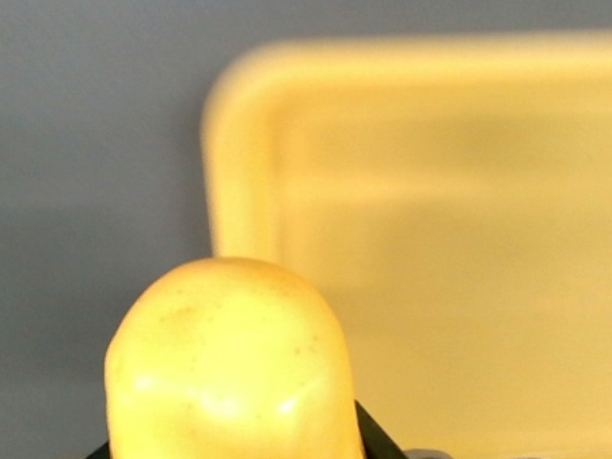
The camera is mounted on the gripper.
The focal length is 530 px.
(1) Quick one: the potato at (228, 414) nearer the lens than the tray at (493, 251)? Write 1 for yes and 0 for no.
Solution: 1
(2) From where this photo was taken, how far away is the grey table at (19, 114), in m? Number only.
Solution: 0.227
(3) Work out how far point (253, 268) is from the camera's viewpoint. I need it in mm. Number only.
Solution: 124
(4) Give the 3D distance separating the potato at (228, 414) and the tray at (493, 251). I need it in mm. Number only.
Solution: 195
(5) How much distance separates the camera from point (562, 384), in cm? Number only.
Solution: 29.4
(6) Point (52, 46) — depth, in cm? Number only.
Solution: 21.9
